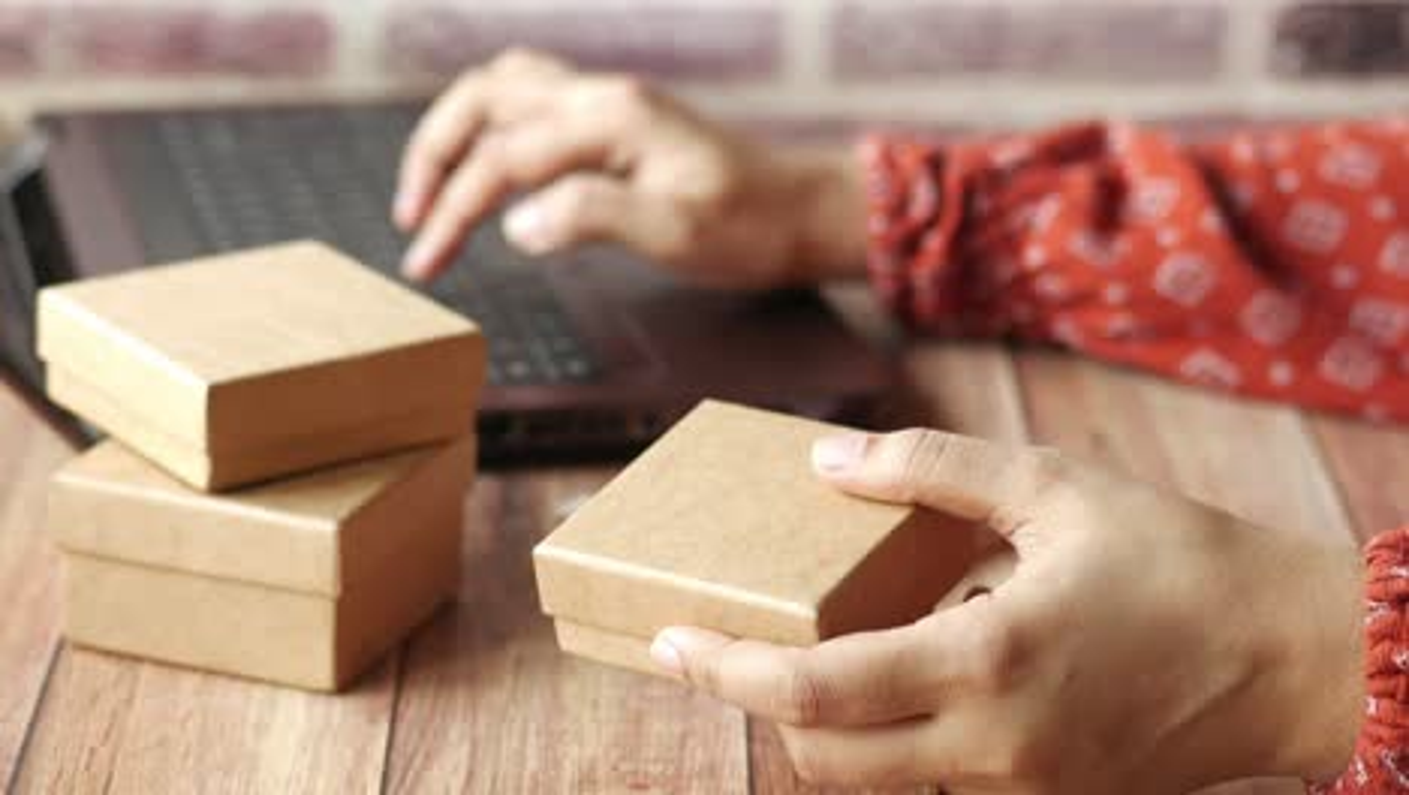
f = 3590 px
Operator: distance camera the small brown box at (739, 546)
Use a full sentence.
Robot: The small brown box at (739, 546) has a depth from the camera of 81.8 cm.
